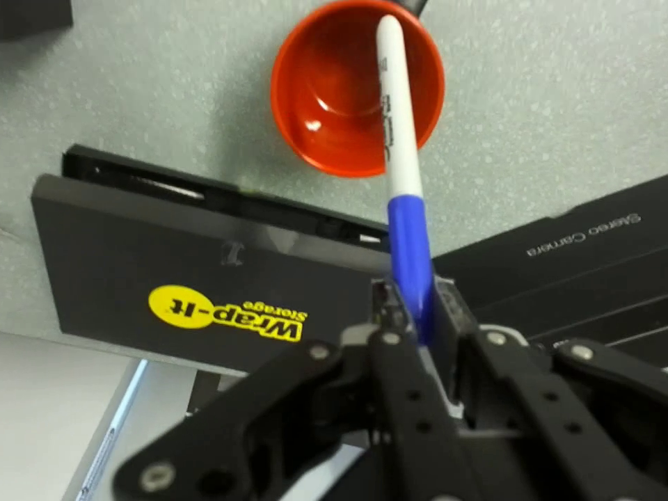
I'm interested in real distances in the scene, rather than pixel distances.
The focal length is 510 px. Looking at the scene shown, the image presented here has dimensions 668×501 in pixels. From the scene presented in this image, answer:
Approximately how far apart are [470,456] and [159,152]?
1.086 feet

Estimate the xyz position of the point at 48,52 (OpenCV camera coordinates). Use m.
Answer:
(-0.188, -0.130, 0.331)

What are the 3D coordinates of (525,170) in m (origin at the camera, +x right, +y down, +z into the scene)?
(0.137, -0.057, 0.369)

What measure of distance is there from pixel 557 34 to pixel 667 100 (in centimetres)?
9.0

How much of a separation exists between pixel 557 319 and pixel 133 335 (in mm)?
315

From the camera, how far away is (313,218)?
1.199ft

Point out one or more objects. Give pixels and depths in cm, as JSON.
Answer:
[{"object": "pen", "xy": [399, 140], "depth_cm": 18.8}, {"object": "Wrap-It box", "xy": [211, 268], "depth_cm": 34.3}]

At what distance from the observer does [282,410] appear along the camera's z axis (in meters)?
0.10

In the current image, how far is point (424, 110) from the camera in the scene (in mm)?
272

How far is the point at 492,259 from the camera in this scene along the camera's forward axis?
0.37m

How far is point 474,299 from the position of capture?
1.151 feet

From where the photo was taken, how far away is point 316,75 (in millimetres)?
324

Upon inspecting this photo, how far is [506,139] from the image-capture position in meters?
0.36

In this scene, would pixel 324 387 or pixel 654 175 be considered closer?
pixel 324 387

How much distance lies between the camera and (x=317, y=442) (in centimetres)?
12.1

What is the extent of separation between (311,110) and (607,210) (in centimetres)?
21.9

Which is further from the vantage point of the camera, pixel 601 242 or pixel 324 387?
pixel 601 242
